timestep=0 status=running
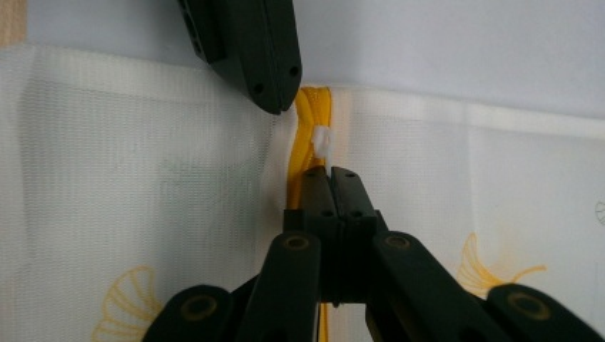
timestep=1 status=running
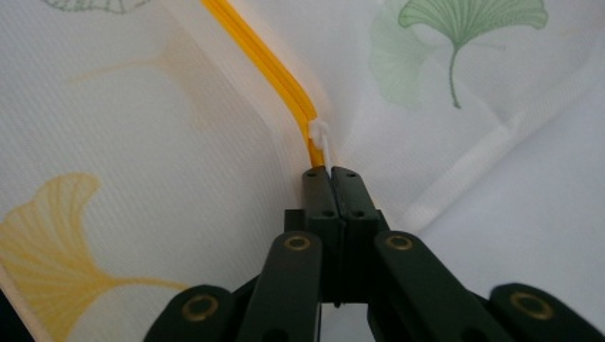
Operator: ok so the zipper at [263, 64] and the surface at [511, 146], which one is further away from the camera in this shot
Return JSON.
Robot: {"result": "surface at [511, 146]"}
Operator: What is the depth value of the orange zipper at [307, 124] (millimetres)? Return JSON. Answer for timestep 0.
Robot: {"result_mm": 105}
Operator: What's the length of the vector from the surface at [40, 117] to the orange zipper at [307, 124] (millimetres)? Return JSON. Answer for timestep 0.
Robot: {"result_mm": 74}
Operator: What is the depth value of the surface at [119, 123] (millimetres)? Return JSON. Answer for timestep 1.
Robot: {"result_mm": 97}
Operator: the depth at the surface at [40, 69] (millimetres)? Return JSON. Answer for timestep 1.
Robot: {"result_mm": 96}
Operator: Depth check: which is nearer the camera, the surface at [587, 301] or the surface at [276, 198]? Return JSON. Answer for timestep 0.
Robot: {"result": "surface at [276, 198]"}
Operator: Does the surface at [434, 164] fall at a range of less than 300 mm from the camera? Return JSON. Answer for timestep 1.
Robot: {"result": true}
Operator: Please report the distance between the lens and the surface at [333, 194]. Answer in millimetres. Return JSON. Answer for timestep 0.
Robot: {"result_mm": 81}
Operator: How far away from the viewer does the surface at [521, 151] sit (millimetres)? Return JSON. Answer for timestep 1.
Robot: {"result_mm": 152}
